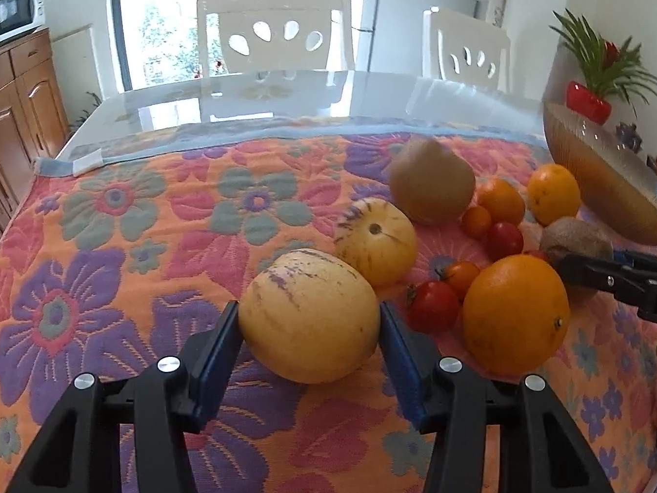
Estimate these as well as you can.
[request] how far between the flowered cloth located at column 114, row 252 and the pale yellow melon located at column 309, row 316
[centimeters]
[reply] 14.1
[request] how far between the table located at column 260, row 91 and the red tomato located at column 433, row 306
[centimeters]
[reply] 37.8
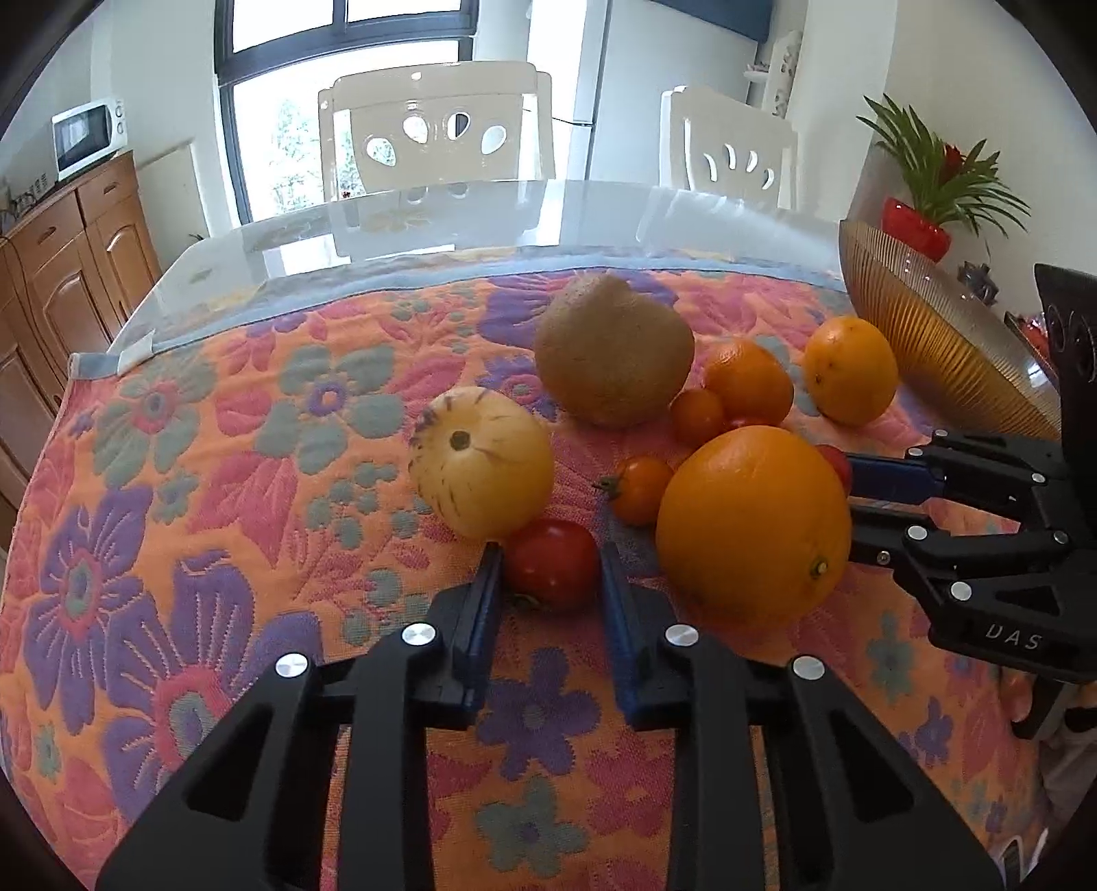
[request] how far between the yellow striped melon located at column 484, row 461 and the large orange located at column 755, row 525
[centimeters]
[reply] 6.9
